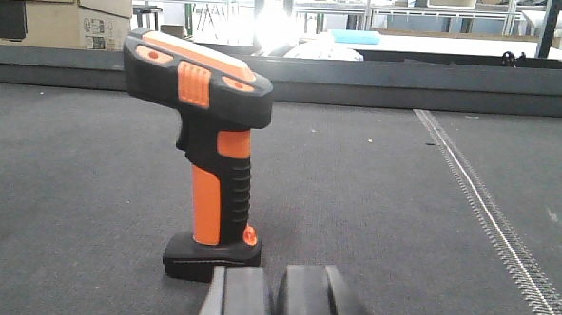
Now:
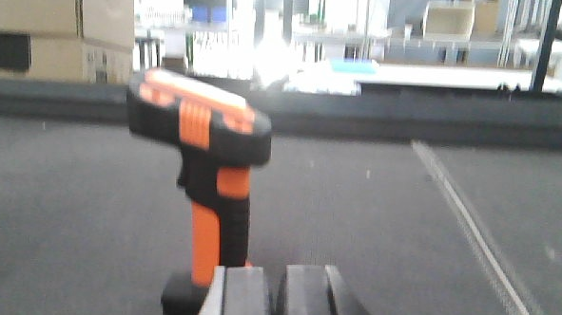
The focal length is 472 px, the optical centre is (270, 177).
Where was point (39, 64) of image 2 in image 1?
[35, 30]
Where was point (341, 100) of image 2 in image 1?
[343, 68]
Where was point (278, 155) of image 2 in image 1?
[279, 121]
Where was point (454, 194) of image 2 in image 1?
[456, 159]
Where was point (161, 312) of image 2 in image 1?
[163, 271]
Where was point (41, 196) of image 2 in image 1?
[40, 161]
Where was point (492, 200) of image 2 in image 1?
[494, 165]
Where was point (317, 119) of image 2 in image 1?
[318, 86]
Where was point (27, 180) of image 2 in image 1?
[26, 146]
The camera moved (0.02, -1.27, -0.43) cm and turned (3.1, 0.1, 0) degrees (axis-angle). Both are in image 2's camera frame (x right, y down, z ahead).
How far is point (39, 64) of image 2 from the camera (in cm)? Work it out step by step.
Same point in image 1: (35, 30)
Lens distortion: small
With the camera's turn undone = (35, 30) rotated by (-3.1, -0.1, 0) degrees = (38, 57)
Parallax in y = 57 - 64 = -7 px, too small to triangulate
Depth by eye ≈ 96.6 cm
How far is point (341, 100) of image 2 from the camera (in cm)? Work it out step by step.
Same point in image 1: (343, 68)
Lens distortion: small
With the camera's turn undone = (343, 68) rotated by (-3.1, -0.1, 0) degrees = (341, 95)
Parallax in y = 95 - 100 = -5 px, too small to triangulate
Depth by eye ≈ 88.2 cm
